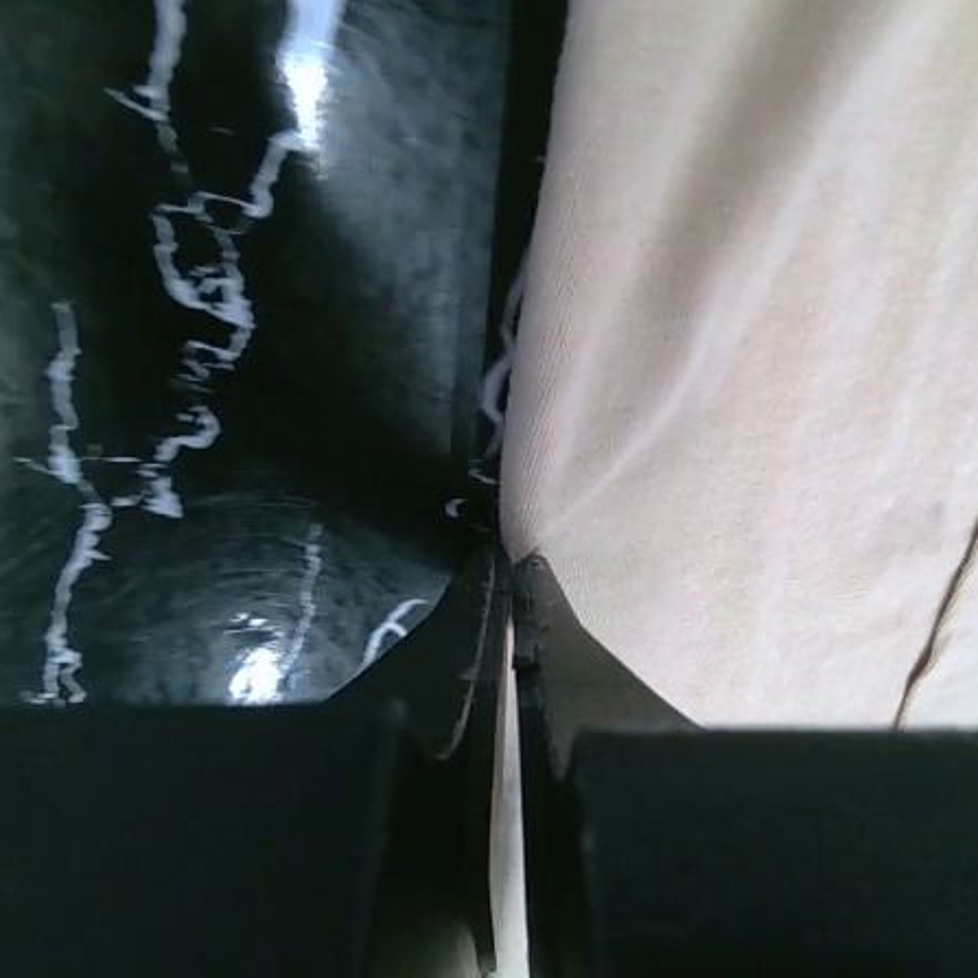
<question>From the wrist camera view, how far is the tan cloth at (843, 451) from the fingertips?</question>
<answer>75 mm in a straight line.</answer>
